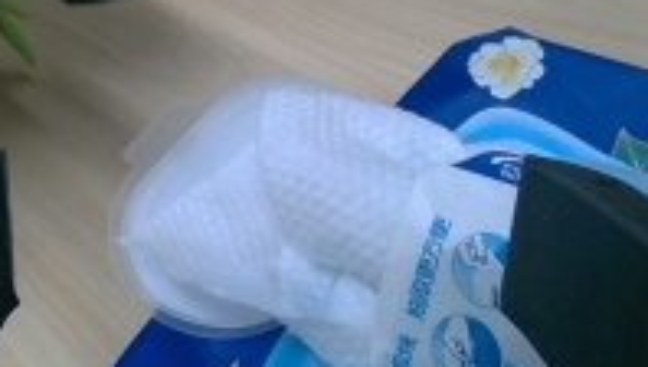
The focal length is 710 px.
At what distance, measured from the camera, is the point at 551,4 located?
33.2cm

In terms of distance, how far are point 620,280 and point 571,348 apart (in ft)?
0.042

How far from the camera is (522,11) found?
1.082 ft

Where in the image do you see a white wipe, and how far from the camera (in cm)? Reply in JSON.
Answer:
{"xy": [299, 191], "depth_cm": 17.4}

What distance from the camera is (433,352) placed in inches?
6.09

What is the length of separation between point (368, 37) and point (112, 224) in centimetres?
14.2

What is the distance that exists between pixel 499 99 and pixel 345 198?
2.47 inches

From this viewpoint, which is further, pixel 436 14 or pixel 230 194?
pixel 436 14

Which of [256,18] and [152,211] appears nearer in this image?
[152,211]

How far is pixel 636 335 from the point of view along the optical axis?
8.3 centimetres

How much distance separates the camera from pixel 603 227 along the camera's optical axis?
0.088m

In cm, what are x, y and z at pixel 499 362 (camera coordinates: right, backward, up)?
(3.3, -14.8, -3.4)

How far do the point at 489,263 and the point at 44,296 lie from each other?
0.497 feet

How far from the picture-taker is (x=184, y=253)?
178 mm

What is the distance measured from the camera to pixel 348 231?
168mm

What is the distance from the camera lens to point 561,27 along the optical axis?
1.053ft

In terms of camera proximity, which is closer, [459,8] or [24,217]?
[24,217]

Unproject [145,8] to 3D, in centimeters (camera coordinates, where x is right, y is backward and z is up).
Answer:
(-8.9, -34.2, 8.7)
